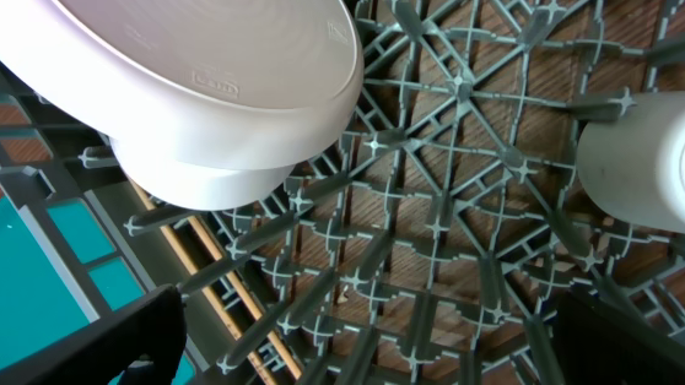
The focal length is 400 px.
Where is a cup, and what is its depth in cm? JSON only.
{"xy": [679, 164], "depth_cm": 15.4}
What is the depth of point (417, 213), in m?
0.293
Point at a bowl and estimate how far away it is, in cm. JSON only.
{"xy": [189, 55], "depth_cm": 15.1}
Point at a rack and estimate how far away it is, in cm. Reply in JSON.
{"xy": [470, 91], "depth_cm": 26.6}
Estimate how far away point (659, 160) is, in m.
0.159
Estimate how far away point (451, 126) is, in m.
0.275
